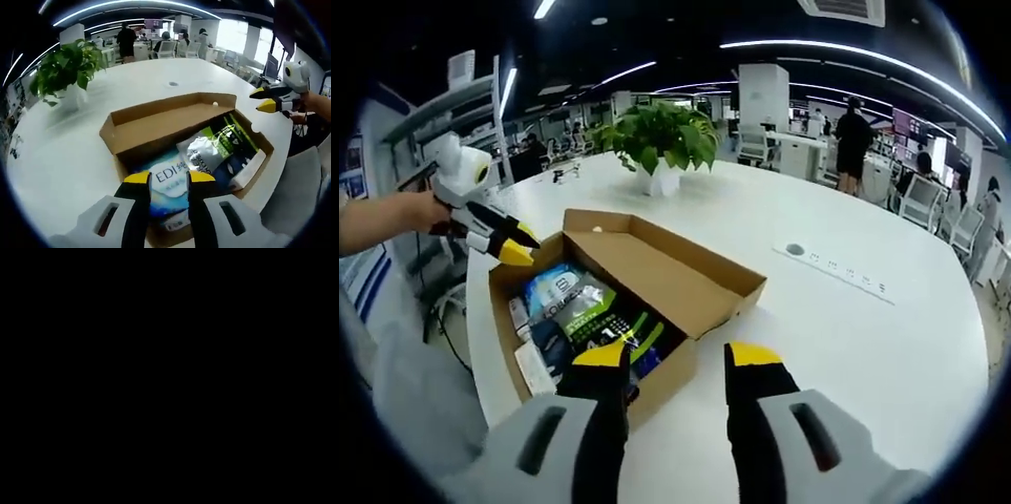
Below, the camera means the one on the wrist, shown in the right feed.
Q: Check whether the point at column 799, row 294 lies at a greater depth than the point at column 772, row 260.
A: No.
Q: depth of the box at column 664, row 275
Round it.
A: 30 cm, roughly.
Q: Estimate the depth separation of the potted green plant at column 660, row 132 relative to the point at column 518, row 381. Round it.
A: by 41 cm
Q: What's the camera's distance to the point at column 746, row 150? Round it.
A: 298 cm from the camera.
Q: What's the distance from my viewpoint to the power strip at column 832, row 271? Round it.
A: Depth: 35 cm.
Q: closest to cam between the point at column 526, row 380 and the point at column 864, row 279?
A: The point at column 526, row 380.
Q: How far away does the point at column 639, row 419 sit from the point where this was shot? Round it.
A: The depth is 16 cm.
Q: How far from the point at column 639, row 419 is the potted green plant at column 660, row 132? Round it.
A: Estimated: 61 cm.
